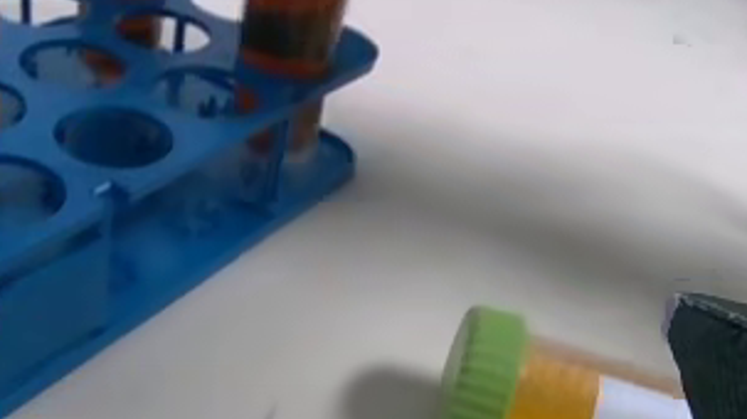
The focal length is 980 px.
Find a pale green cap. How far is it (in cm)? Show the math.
Position in the image: (481, 370)
Edge pixels: (445, 373), (513, 396)
Size in the image = √((513 − 445)² + (396 − 373)²) = 72 px
Real size ≈ 1.5 cm
Distance = focal length × real size ÷ size in the image = 980 × 1.5 ÷ 72 = 20.4 cm
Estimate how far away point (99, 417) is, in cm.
21.9
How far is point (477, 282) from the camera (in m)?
0.28
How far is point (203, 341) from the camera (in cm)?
24.4
